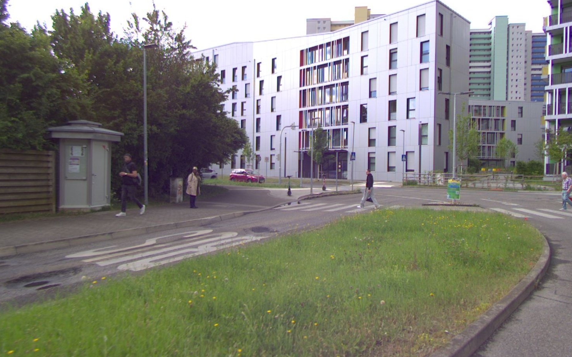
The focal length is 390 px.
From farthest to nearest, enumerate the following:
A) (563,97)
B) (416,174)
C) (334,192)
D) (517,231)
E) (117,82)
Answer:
(563,97) > (416,174) > (334,192) > (117,82) > (517,231)

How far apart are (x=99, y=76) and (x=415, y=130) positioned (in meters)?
33.7

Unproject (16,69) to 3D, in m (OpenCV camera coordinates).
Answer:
(-7.79, -3.05, 11.03)

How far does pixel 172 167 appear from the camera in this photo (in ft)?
74.5

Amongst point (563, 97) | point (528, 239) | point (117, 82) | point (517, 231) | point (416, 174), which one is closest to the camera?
point (528, 239)

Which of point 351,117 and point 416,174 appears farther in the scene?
point 351,117

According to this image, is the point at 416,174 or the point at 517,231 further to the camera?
the point at 416,174

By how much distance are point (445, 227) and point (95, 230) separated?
7.78 m

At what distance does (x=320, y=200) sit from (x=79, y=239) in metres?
14.6

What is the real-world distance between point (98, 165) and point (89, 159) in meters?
0.38

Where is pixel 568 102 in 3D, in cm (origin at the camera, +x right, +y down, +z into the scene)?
(2667, -691, 3677)

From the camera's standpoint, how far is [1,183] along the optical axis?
33.4ft

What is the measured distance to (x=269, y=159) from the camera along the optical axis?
58546 mm

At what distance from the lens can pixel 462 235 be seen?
7589 mm

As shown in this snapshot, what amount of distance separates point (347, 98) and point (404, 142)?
10084mm

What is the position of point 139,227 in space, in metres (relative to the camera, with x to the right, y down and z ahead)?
(-3.64, 1.18, 9.59)

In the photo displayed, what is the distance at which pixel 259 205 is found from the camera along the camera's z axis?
17.7 metres

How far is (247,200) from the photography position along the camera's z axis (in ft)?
66.1

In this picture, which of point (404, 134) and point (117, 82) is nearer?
point (117, 82)

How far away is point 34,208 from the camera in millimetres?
10934

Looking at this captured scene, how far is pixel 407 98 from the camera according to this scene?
42113 millimetres

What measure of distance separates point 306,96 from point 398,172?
56.4ft

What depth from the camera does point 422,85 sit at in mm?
41665
